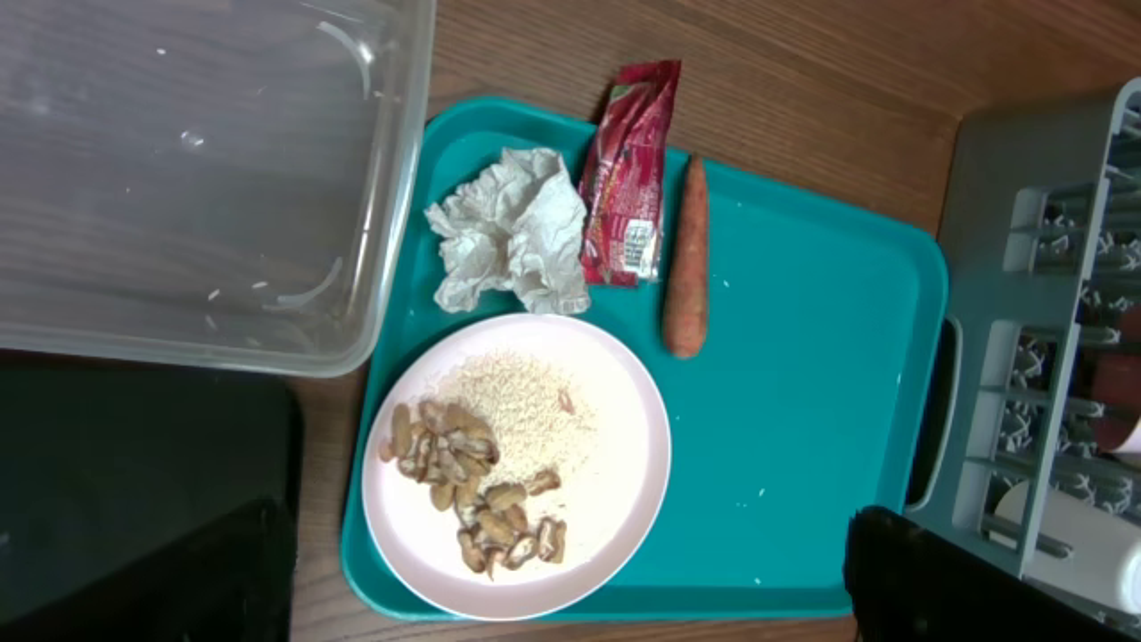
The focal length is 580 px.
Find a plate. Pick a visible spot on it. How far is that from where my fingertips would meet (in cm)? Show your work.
Where the fingertips would meet: pixel (566, 528), depth ≈ 9.5 cm
Plate: pixel (564, 341), depth ≈ 34.9 cm
Forward = object depth - fingertip depth = 34.9 - 9.5 = 25.4 cm
Right of the fingertips ≈ -0.4 cm
Down from the fingertips ≈ -2.3 cm
Distance = √(forward² + right² + down²) = √(25.4² + (-0.4)² + (-2.3)²) = 25.5 cm
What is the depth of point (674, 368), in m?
0.39
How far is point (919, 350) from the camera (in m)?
0.46
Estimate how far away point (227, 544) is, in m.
0.08
